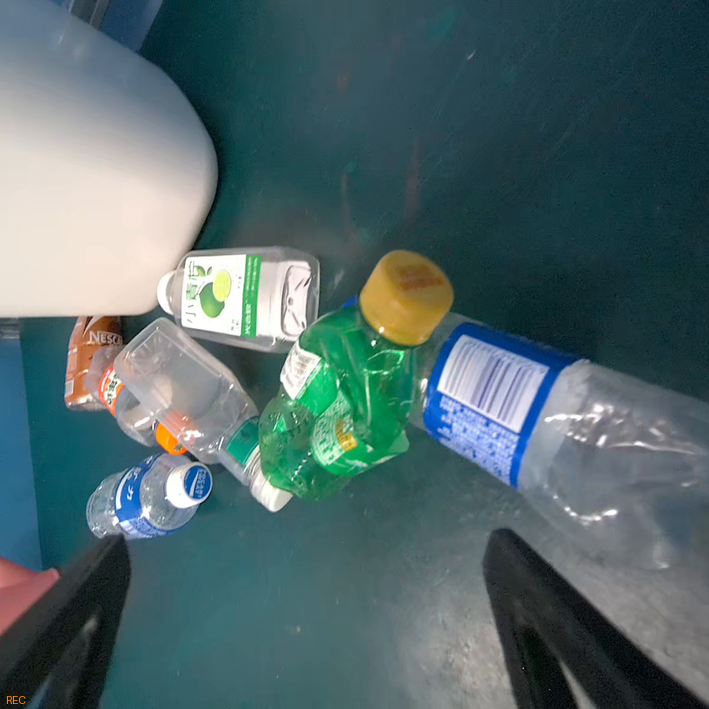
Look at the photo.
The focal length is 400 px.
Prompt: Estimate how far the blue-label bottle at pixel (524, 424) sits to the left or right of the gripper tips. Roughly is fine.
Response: 8 cm right

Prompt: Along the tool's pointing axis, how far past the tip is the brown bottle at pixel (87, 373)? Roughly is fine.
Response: 28 cm

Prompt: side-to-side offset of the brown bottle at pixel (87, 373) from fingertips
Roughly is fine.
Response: 21 cm left

